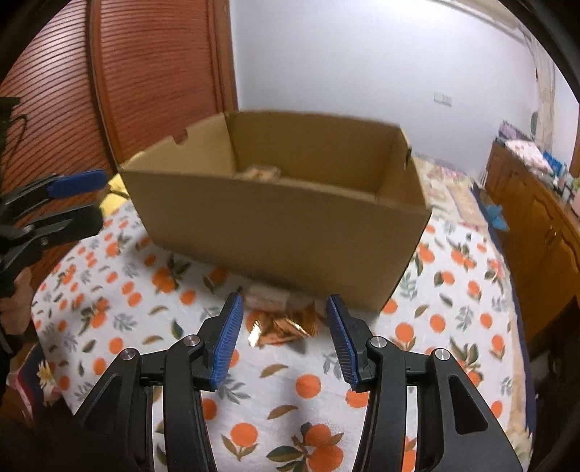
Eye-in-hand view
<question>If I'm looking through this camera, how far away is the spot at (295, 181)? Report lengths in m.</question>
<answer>~0.387 m</answer>
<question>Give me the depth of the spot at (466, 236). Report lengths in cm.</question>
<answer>~26.6 cm</answer>
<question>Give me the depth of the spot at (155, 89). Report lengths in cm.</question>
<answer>~67.6 cm</answer>
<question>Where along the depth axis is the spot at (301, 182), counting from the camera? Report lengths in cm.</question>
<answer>~38.5 cm</answer>
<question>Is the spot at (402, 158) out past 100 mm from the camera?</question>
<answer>Yes</answer>
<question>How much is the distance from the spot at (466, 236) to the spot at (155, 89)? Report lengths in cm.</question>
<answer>~113.6 cm</answer>
